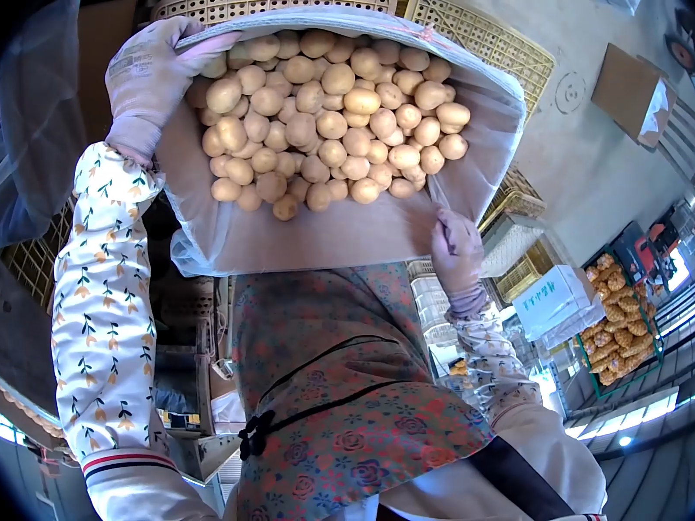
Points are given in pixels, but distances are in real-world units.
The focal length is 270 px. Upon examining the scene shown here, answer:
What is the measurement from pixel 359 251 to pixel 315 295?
0.416ft

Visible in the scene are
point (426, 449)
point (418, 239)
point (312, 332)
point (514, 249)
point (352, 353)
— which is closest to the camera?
point (426, 449)

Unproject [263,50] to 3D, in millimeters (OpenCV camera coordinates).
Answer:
(-101, -244, 230)

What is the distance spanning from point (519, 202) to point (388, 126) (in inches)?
38.97

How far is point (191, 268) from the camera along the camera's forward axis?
37.1 centimetres

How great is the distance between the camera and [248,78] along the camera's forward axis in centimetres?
28.1

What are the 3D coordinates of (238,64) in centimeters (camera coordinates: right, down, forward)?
(-14.9, -25.9, 26.5)

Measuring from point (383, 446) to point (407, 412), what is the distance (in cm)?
4.2

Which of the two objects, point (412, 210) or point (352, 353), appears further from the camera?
point (412, 210)

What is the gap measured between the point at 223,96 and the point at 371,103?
0.20 meters

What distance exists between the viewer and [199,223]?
1.048ft

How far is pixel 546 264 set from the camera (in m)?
1.56

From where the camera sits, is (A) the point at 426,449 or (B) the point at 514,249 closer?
(A) the point at 426,449

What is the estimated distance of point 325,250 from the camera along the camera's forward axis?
416 mm

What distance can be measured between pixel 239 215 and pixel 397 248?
26.9 centimetres

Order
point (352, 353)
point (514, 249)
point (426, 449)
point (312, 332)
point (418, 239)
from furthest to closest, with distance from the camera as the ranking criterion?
point (514, 249), point (418, 239), point (312, 332), point (352, 353), point (426, 449)

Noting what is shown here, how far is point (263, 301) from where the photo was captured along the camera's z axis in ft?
1.54

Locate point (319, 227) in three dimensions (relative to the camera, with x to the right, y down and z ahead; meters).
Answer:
(-0.047, -0.055, 0.449)

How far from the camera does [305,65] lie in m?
0.29

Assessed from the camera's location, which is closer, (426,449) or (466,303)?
(426,449)

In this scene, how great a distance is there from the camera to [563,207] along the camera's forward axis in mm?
1789

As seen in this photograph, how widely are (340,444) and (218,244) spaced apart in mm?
316

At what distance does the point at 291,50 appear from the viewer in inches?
10.62
